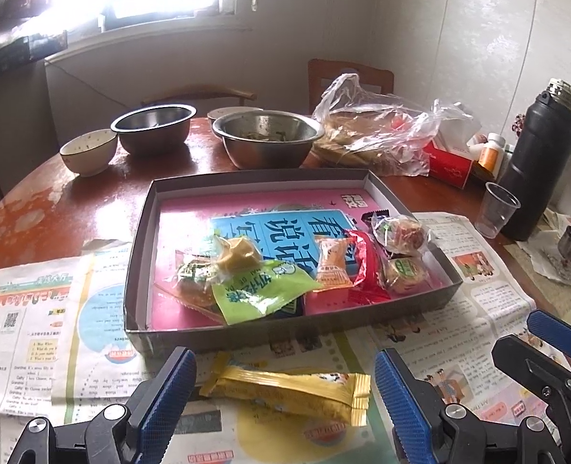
Prompt: Which sits further from the lens, the surface at (x=102, y=246) or the surface at (x=125, y=215)?
A) the surface at (x=102, y=246)
B) the surface at (x=125, y=215)
Response: B

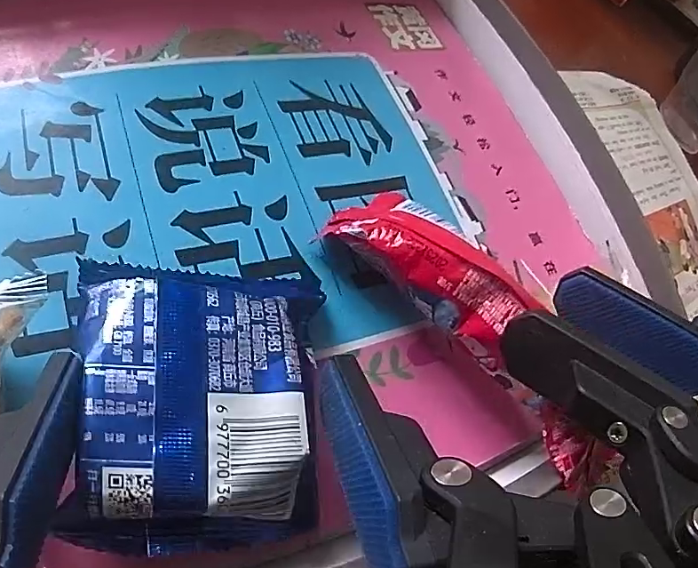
Prompt: Which sits further from the lens, the surface at (x=580, y=223) or the blue snack packet at (x=197, y=389)?
A) the blue snack packet at (x=197, y=389)
B) the surface at (x=580, y=223)
Response: B

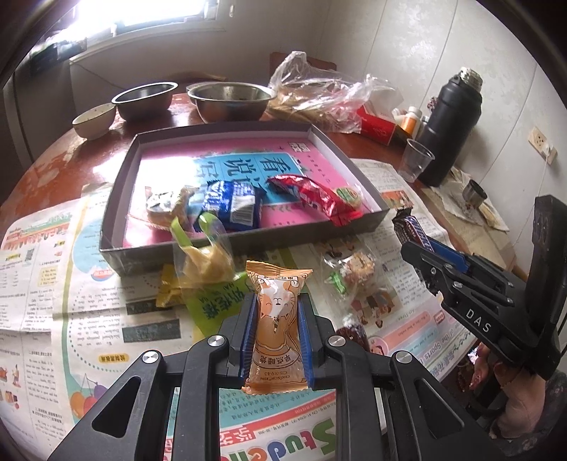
Prompt: Which sits further from the lens, the blue packet at (x=231, y=206) or the orange pouch at (x=277, y=321)?
A) the blue packet
B) the orange pouch
Response: A

